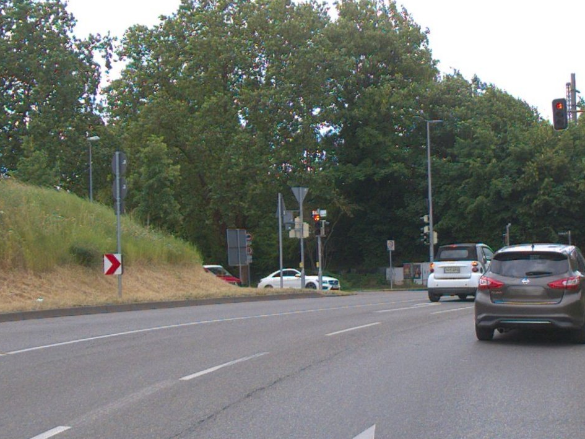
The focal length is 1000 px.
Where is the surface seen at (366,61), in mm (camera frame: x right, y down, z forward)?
(5141, -10494, 69815)

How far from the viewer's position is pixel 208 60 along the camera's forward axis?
64300 mm

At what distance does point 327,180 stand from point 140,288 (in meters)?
34.2

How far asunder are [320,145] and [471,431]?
183 feet

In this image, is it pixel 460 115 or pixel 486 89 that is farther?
pixel 486 89

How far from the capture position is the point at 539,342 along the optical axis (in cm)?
1584

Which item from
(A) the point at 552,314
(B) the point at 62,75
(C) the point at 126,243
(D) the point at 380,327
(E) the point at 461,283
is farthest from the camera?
(B) the point at 62,75

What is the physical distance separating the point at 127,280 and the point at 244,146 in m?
31.3

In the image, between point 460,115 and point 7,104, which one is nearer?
point 7,104

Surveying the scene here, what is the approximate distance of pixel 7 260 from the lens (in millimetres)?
25616

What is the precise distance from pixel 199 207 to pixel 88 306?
137 ft

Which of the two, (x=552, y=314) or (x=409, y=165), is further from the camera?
(x=409, y=165)

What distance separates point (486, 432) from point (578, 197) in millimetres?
51448

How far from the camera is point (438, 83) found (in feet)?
245

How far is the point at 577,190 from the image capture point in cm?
5715

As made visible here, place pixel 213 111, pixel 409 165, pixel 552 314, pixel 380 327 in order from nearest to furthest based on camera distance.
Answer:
pixel 552 314 < pixel 380 327 < pixel 213 111 < pixel 409 165

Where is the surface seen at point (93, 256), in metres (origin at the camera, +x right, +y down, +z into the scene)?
(-5.70, 1.01, 28.81)

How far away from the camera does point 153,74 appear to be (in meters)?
66.7

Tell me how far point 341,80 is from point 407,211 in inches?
372

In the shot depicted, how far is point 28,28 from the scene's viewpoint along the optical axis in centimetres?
5141

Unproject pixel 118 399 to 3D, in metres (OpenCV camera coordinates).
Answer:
(-1.73, 1.71, 9.98)

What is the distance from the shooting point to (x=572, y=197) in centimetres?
5777

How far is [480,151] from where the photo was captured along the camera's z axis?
6121 centimetres
